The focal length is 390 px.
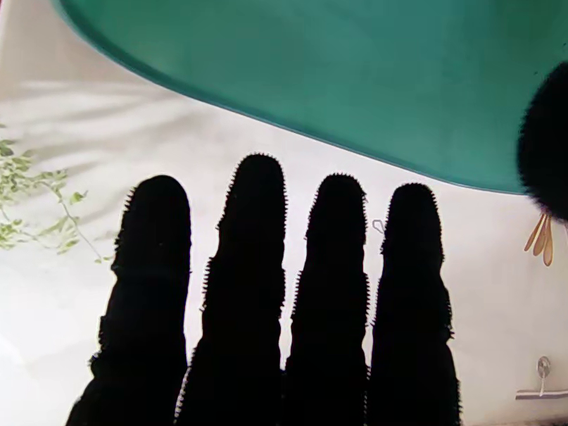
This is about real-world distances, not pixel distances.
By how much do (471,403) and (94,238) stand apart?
514 millimetres

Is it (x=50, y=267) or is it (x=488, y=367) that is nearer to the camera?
(x=50, y=267)

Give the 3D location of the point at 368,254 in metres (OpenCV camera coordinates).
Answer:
(0.105, 0.051, 0.469)

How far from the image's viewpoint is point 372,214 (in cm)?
47.3

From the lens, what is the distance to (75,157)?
0.350 meters

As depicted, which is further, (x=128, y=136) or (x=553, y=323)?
(x=553, y=323)

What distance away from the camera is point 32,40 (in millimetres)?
330

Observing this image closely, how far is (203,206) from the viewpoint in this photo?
39.9 cm

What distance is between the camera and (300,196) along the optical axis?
1.432ft

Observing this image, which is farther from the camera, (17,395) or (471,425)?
(471,425)

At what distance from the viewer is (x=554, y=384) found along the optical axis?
56.3 centimetres

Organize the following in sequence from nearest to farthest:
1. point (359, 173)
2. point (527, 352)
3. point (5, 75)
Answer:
point (5, 75) < point (359, 173) < point (527, 352)

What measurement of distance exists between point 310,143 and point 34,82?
25.9cm

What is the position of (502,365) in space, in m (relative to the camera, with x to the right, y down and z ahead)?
(0.319, 0.223, 0.530)

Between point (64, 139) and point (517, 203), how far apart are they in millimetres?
578

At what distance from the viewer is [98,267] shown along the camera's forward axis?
0.365m

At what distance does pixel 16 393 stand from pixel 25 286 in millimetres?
93

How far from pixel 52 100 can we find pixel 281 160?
21.3cm

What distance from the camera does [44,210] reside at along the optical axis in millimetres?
346

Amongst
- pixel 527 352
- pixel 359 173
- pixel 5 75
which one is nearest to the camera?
pixel 5 75

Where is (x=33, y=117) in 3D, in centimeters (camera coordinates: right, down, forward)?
(-20.6, -7.8, 33.5)

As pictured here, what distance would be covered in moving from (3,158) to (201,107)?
16.8 centimetres

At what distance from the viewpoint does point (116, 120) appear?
359 millimetres
